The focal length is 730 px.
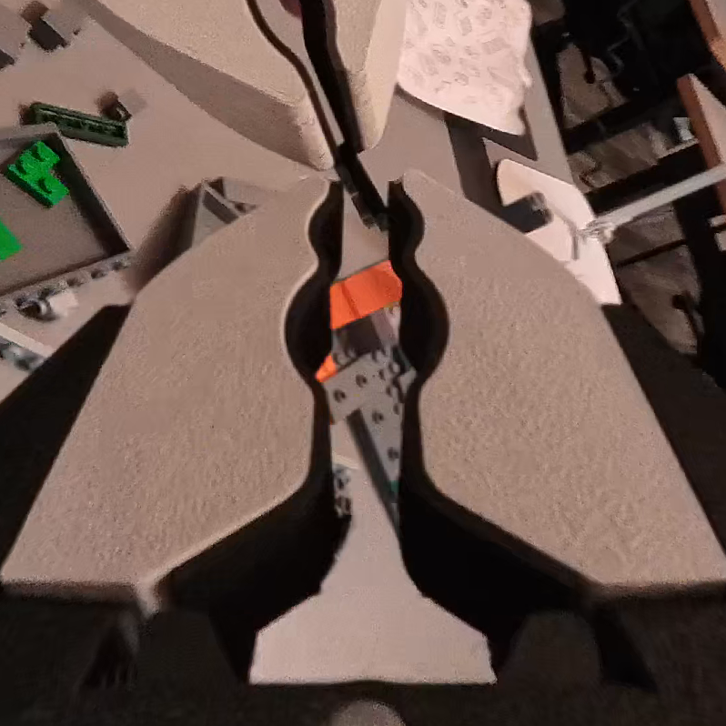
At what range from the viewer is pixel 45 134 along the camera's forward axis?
0.698 ft

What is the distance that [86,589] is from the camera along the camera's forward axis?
6.8cm

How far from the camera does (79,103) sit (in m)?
0.231

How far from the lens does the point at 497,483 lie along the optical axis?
0.247 feet

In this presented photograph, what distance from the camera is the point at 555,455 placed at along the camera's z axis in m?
0.078

